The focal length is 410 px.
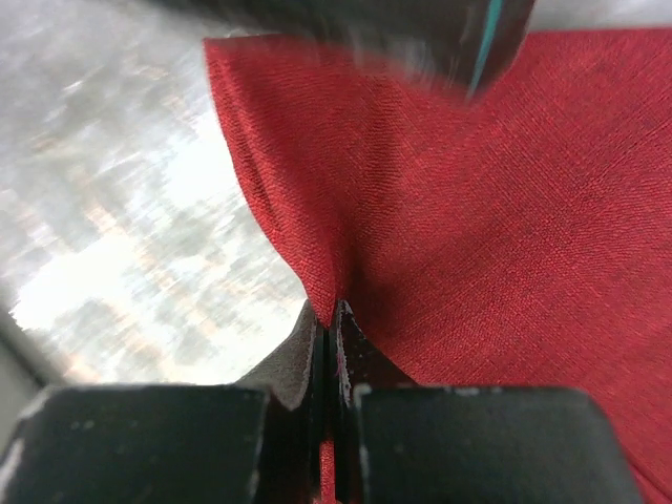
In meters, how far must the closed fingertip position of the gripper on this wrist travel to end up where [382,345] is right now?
0.024

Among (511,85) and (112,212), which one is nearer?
(511,85)

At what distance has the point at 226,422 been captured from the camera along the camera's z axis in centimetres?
3.3

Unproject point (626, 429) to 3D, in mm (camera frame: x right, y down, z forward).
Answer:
(108, 65, 150)

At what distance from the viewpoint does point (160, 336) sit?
0.173m

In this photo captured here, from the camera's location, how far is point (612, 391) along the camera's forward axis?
0.147 metres

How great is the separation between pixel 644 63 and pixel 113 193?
0.612 ft

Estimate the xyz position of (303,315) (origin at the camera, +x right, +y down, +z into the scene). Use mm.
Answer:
(-9, 19, 126)

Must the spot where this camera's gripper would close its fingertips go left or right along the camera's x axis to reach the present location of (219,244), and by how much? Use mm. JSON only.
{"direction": "left", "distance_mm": 42}

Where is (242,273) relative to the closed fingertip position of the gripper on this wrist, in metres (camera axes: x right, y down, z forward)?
(-0.034, -0.013, 0.012)

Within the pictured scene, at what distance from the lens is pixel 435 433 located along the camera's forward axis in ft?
0.105

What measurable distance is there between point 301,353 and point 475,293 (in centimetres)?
7.6

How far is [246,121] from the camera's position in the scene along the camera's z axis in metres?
0.126

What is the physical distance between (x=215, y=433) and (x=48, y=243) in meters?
0.177

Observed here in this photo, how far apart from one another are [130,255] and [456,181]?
12.9 cm

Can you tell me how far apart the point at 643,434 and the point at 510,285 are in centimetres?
7.6

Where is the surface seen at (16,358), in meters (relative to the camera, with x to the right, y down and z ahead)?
(-0.148, 0.049, 0.190)

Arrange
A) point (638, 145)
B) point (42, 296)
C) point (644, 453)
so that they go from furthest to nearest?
1. point (42, 296)
2. point (644, 453)
3. point (638, 145)

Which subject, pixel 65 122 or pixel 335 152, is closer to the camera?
pixel 335 152

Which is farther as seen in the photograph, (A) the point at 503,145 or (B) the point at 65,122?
(B) the point at 65,122

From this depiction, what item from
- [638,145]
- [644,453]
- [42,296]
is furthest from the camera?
[42,296]

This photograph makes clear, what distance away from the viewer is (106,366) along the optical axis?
0.596 ft

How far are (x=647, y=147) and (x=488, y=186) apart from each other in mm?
49

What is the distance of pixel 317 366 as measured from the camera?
3.54 inches

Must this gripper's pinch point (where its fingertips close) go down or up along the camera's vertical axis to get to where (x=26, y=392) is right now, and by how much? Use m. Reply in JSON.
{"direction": "down", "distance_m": 0.045}

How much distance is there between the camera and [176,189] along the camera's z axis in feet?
0.511

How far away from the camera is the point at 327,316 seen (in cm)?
12.4
